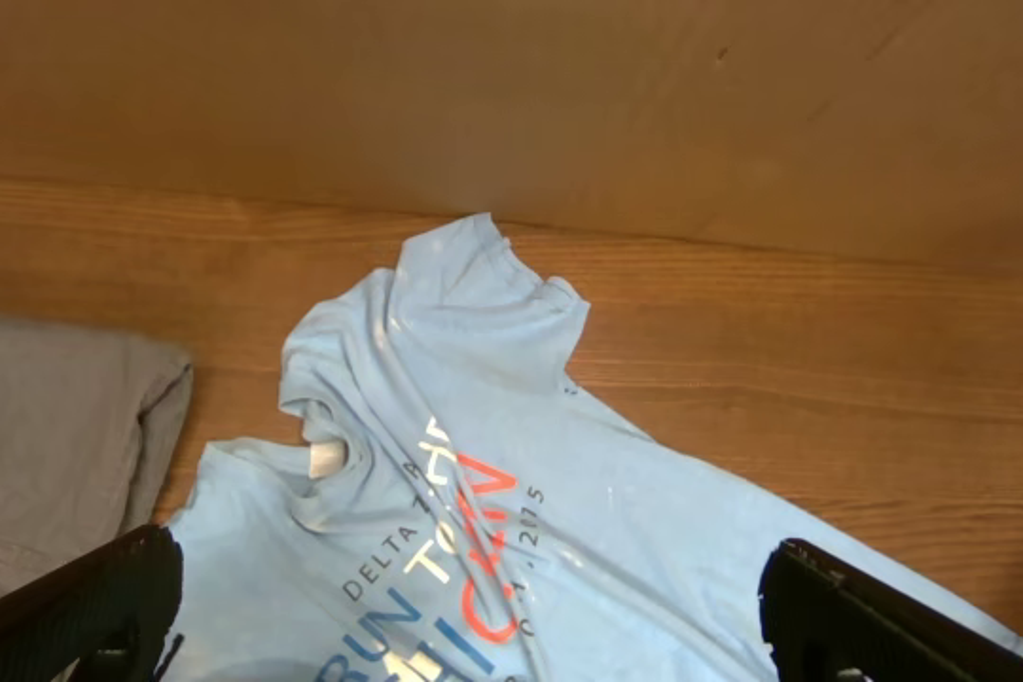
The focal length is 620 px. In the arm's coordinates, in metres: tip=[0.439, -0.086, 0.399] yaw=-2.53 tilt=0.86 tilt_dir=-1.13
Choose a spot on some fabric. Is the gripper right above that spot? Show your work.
Fabric: pixel (25, 410)
Spot straight below the gripper: (370, 587)
Gap right in the image ≈ -0.227 m
Gap up in the image ≈ 0.101 m
Image right, in the arm's axes = (cos(yaw), sin(yaw)) = (cos(-2.53), sin(-2.53)) = (-0.819, -0.574)
Image up, in the arm's axes = (-sin(yaw), cos(yaw)) = (0.574, -0.819)
Move = gap right × image right + gap up × image up = -0.227 × (-0.819, -0.574) + 0.101 × (0.574, -0.819) = (0.244, 0.048) m
Target = tip + move = (0.439, -0.086) + (0.244, 0.048) = (0.683, -0.038) m
Distance to move = √(0.244² + 0.048²) = 0.249 m
Lined up (within 0.02 m)? 0.249 ≥ 0.02, so no
